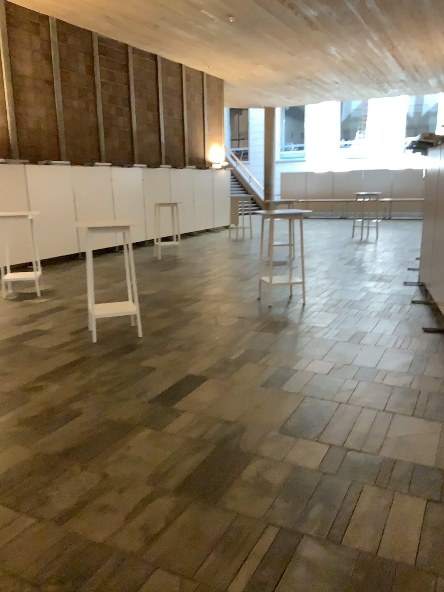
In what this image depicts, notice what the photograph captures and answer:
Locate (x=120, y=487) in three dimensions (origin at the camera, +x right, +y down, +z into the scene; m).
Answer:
(-0.52, 1.03, 2.57)

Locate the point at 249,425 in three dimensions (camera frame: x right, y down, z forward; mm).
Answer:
(187, 888, 3227)

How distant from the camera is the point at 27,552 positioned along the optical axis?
84.1 inches

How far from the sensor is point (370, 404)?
3514mm

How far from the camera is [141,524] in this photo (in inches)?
90.4

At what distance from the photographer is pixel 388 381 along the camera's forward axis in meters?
3.91

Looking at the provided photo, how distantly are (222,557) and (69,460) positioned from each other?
1.15m

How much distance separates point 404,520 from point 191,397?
1726 millimetres

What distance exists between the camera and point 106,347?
4738 mm

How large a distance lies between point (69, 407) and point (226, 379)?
4.00 feet

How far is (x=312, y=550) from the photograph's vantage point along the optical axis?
2.12 metres

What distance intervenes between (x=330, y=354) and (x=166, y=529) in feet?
8.72

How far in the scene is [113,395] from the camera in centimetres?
368

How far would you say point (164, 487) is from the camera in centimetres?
257

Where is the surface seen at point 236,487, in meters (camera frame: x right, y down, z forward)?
(0.08, 1.03, 2.57)

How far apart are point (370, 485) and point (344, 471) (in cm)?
16

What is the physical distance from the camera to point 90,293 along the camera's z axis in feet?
16.4
